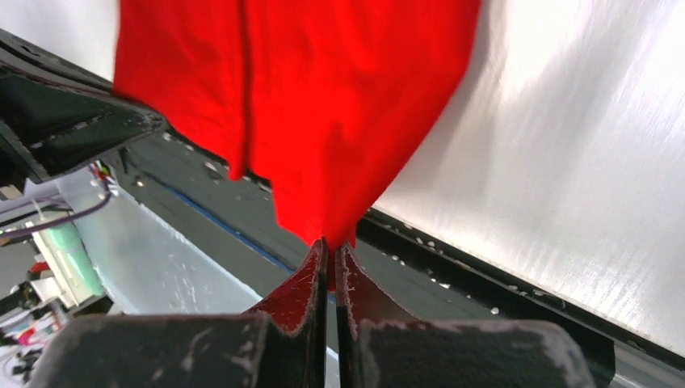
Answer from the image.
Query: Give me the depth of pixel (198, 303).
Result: ~17.1 inches
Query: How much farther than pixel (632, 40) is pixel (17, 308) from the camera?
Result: ~38.3 inches
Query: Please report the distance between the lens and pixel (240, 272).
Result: ~12.4 inches
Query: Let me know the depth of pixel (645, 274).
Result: ~4.8 inches
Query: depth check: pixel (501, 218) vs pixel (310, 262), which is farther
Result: Pixel (501, 218)
